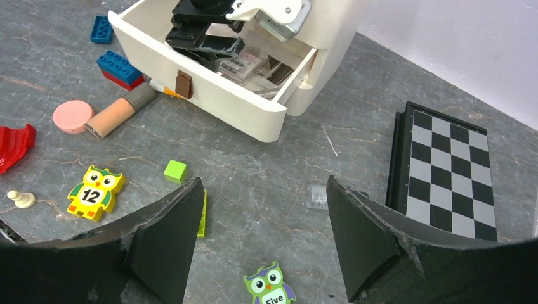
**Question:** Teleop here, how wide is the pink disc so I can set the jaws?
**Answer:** Around 5.0cm, I'd say.

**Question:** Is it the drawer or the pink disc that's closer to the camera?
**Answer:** That would be the drawer.

